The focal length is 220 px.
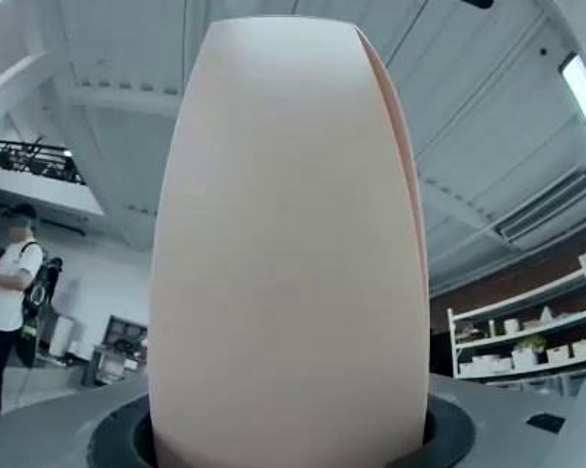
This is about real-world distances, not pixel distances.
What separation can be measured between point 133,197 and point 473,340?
16.832 ft

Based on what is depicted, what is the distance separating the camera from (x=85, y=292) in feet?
9.45

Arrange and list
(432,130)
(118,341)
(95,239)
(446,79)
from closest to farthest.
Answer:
(446,79), (432,130), (118,341), (95,239)

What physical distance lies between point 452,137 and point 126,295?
4962mm

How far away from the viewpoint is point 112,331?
280.5 centimetres

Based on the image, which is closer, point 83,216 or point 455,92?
point 455,92

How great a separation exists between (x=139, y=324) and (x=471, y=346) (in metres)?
5.07

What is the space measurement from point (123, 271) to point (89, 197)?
1451 mm

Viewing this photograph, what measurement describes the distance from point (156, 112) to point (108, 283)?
3.30 metres

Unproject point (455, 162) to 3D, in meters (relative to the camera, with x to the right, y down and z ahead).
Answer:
(1.549, -0.708, 1.834)

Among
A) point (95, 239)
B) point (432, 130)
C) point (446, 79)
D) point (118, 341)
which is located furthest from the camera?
point (95, 239)

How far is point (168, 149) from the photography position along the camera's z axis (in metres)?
2.04

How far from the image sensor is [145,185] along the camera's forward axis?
2.48 meters

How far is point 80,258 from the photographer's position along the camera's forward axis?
10.140 ft

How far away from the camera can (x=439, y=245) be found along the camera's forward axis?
2935 mm

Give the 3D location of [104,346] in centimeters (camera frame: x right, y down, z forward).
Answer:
(-304.0, 175.4, 256.0)

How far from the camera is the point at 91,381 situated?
2.18 metres

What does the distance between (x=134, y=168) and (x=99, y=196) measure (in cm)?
80.5

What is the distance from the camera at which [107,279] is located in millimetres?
3165

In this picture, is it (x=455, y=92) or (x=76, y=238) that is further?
(x=76, y=238)

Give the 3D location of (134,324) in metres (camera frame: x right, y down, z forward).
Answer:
(-2.644, 1.473, 2.972)

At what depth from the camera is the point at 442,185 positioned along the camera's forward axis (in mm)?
2086

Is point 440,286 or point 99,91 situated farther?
point 440,286
